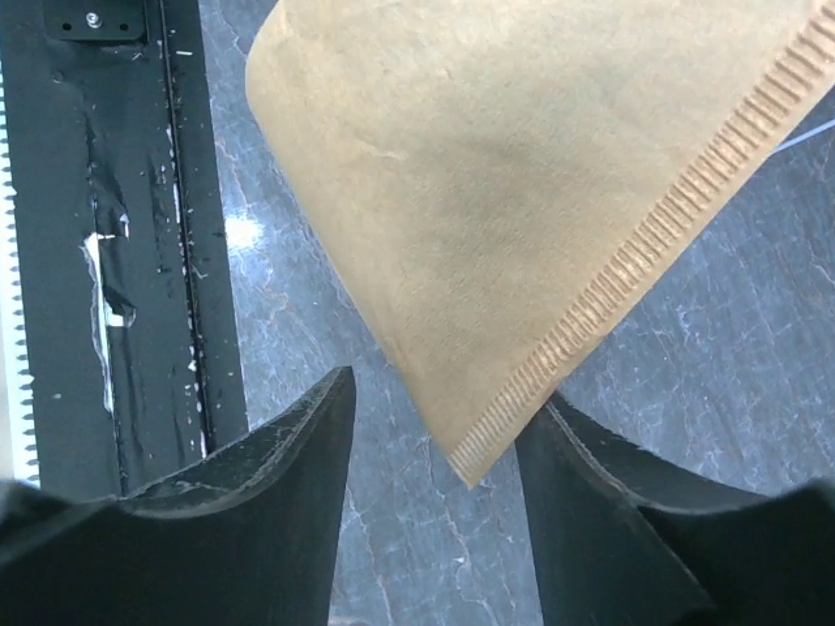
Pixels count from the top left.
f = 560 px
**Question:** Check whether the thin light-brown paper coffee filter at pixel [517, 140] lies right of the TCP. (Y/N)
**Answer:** Y

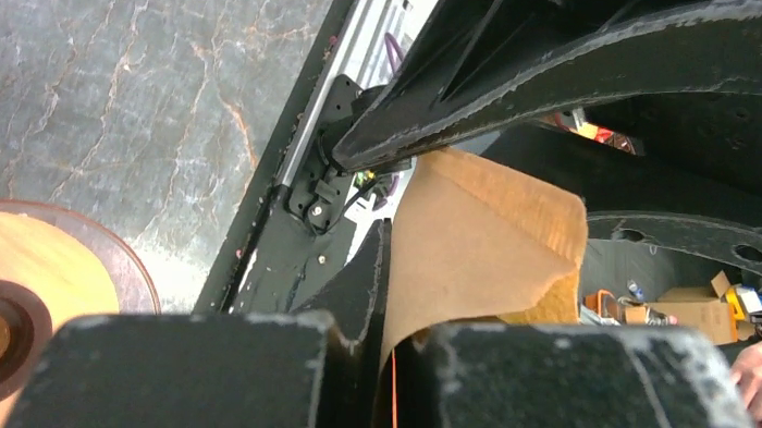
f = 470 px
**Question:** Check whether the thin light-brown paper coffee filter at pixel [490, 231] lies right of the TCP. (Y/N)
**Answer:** Y

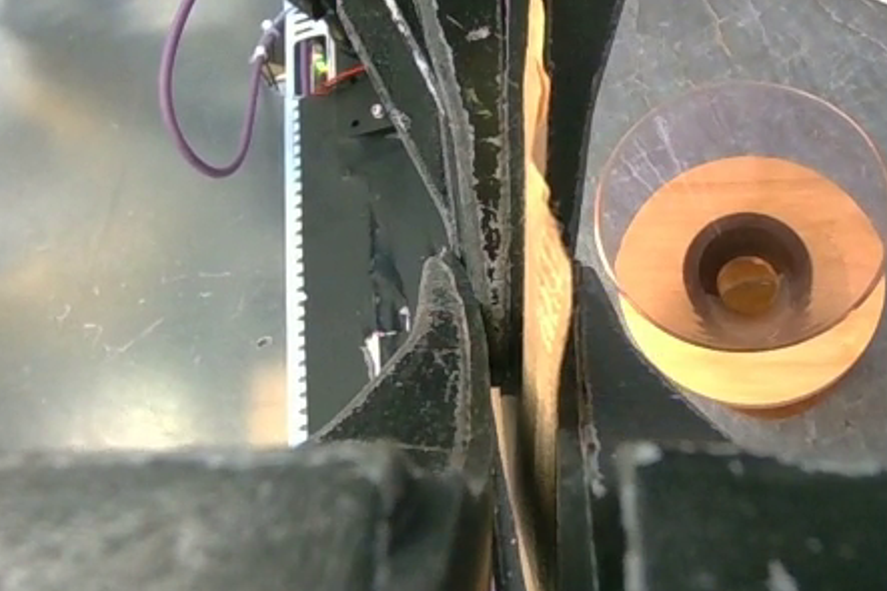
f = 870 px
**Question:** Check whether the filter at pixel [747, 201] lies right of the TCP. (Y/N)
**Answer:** Y

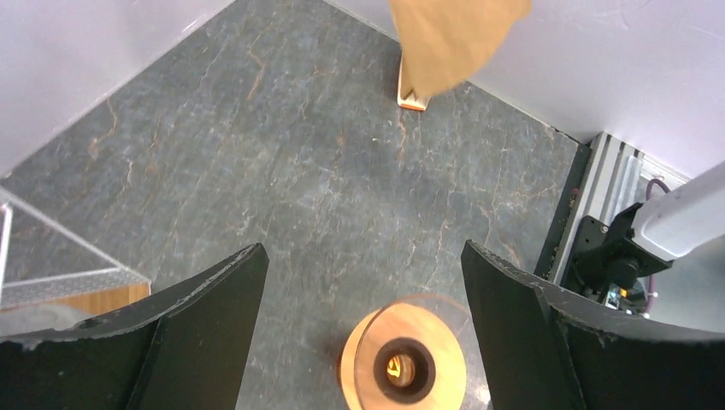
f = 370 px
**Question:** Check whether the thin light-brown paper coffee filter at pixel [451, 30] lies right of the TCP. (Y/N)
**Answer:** Y

